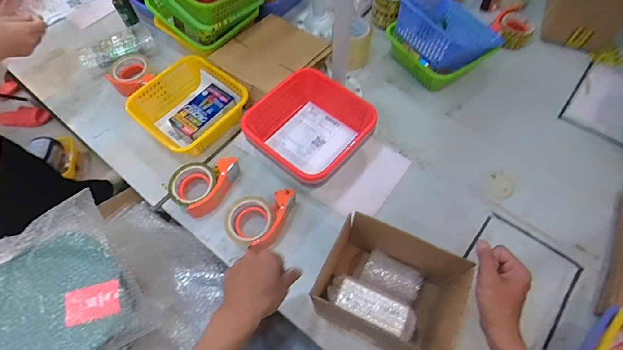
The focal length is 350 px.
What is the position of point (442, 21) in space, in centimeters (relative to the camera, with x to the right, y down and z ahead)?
(33.7, -39.5, 89.3)

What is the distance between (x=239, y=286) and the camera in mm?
422

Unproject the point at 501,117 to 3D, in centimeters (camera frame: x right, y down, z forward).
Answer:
(53.3, -16.2, 97.3)

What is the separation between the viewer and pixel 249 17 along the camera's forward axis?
0.928 m

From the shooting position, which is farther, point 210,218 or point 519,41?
point 519,41

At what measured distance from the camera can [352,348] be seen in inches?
24.69

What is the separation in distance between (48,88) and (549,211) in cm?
132.9

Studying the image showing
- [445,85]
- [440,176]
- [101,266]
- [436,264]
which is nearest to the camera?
[436,264]

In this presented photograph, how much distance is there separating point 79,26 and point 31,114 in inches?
42.04

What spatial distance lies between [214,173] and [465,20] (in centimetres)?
76.2

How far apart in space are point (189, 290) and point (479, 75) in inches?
35.02

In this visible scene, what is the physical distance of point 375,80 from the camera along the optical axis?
3.069 feet

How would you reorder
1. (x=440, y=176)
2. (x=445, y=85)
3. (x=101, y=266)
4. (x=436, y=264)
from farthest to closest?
(x=445, y=85), (x=440, y=176), (x=101, y=266), (x=436, y=264)

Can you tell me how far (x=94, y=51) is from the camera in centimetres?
90.7

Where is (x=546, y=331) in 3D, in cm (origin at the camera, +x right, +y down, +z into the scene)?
(43.7, 29.1, 64.3)

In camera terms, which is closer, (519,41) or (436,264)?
(436,264)

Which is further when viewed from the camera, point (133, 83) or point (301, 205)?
point (133, 83)

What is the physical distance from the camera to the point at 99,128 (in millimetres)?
867

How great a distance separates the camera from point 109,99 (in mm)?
911

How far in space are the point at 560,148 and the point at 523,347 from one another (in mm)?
587

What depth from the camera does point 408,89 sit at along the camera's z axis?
35.32 inches

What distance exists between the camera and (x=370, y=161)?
0.799m

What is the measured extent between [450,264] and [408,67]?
0.544 meters
